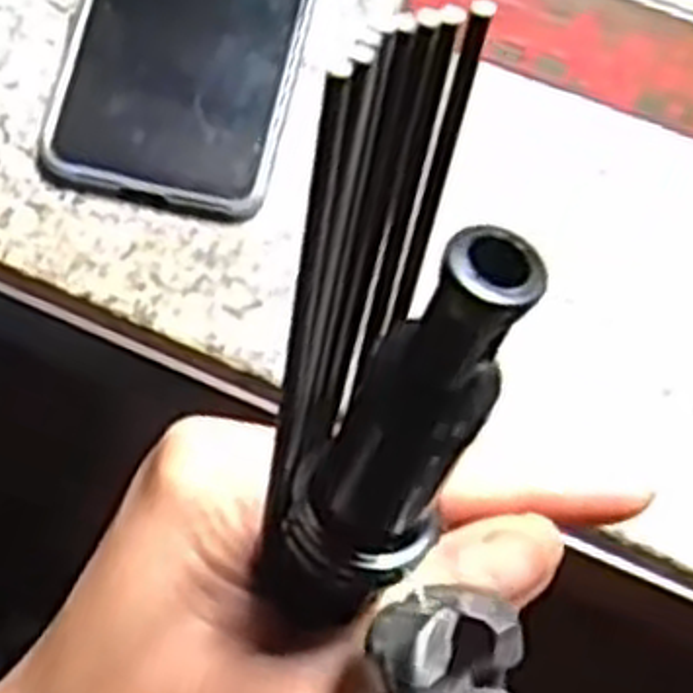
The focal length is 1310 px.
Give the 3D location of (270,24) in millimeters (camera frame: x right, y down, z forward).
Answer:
(-26, -107, 445)

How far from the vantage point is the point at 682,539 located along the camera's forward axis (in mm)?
395

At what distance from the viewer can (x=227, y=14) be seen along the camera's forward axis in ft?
1.48

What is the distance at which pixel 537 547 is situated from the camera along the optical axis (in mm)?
224

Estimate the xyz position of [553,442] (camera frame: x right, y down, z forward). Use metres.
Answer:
(0.064, 0.030, 0.407)

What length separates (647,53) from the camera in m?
0.46

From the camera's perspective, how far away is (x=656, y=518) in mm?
398

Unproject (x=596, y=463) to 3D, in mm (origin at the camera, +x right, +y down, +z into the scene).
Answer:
(77, 36, 404)

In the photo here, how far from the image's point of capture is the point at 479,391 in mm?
177

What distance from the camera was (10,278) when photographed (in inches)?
16.75

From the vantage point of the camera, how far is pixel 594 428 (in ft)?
1.34

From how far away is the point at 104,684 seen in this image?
0.21 metres
